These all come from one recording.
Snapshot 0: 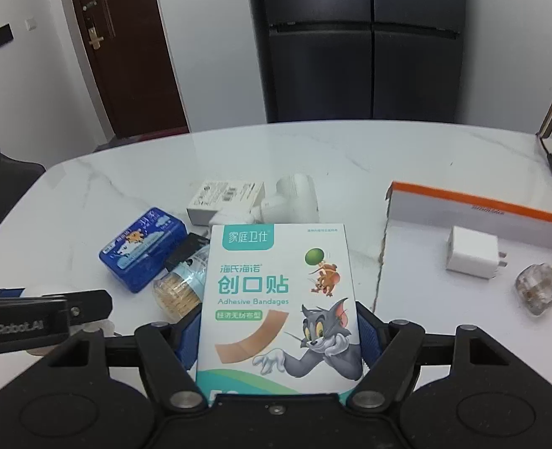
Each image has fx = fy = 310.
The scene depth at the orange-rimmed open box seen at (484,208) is 0.265 metres.
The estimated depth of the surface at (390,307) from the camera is 0.243 metres.
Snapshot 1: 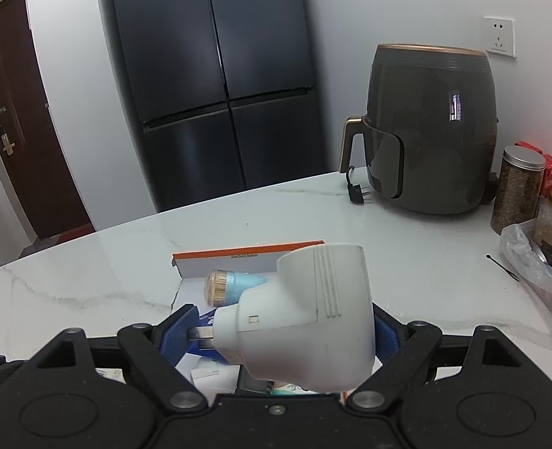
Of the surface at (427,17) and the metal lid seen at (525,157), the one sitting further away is the surface at (427,17).
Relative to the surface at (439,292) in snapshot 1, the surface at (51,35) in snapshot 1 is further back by 0.499 metres.
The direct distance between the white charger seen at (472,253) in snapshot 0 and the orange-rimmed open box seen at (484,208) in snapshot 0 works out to 0.059 metres.
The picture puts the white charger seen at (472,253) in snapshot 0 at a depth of 0.240 metres.
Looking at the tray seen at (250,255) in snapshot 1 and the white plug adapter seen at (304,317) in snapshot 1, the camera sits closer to the white plug adapter.
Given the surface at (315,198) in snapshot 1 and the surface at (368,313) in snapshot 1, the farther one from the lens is the surface at (315,198) in snapshot 1.
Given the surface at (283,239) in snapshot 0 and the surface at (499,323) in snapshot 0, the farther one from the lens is the surface at (499,323) in snapshot 0.
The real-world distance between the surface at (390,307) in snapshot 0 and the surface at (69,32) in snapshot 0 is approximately 2.444 metres.
